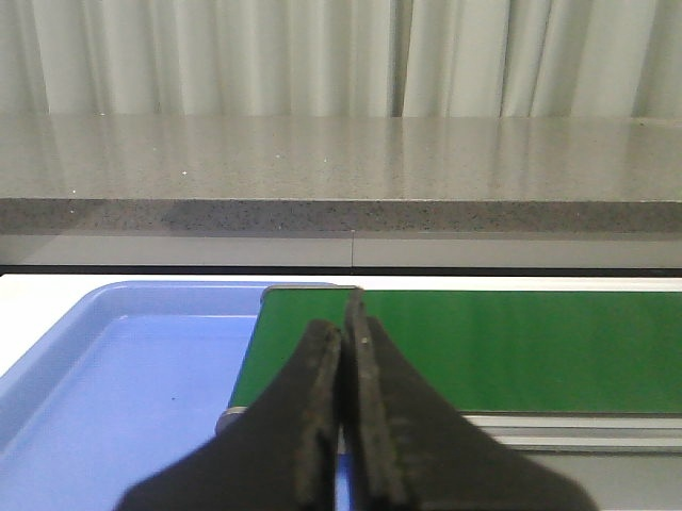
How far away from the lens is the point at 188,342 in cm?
47.8

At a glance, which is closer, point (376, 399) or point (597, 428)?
point (376, 399)

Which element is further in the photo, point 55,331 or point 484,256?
point 484,256

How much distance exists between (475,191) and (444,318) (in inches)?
10.54

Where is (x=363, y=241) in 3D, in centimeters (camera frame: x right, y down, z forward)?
(2.6, 1.1, 61.3)

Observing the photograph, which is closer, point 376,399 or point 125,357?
point 376,399

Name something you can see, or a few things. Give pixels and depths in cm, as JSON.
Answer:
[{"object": "green belt", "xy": [510, 350], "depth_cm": 35.6}, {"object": "blue tray", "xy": [127, 383], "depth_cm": 42.3}]

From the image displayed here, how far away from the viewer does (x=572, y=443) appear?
0.300 meters

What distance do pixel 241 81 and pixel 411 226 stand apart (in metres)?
0.707

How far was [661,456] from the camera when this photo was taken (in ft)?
1.015

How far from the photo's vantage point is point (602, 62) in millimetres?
1153

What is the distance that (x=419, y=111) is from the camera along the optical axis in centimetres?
118.3

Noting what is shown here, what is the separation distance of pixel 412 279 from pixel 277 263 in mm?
162

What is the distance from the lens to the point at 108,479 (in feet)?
1.091

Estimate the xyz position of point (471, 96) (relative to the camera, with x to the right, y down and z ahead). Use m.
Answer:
(0.286, -0.300, 1.158)

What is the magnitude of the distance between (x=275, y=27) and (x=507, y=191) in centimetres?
72.0

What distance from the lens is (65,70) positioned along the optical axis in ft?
3.744

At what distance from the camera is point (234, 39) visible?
1126 mm
